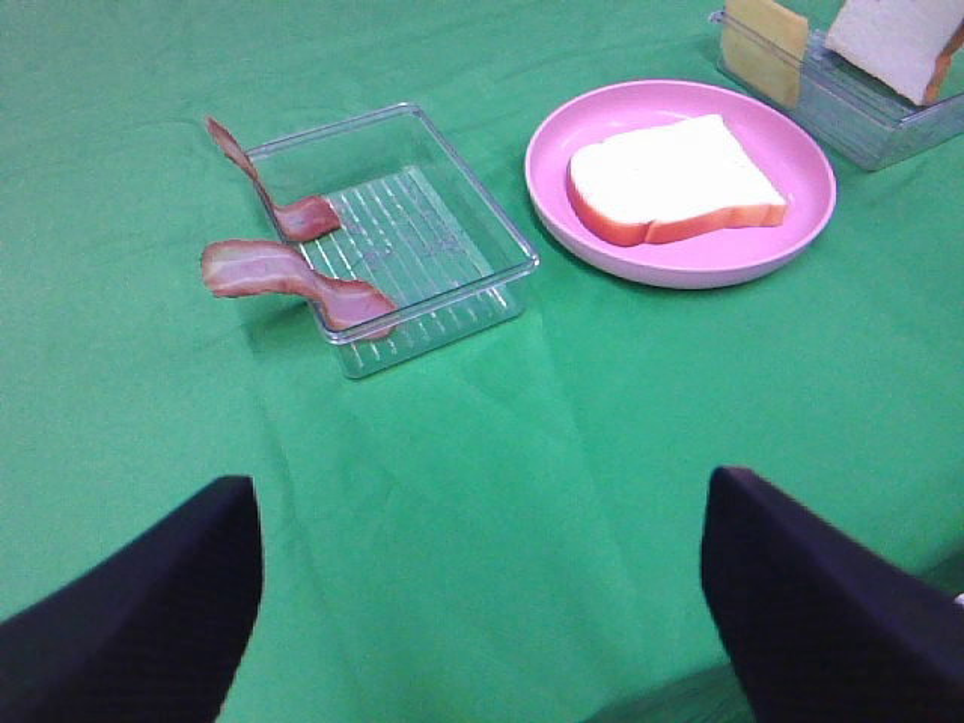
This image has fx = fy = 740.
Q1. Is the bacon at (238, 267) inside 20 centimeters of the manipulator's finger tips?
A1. no

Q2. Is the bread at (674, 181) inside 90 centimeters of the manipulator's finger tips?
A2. yes

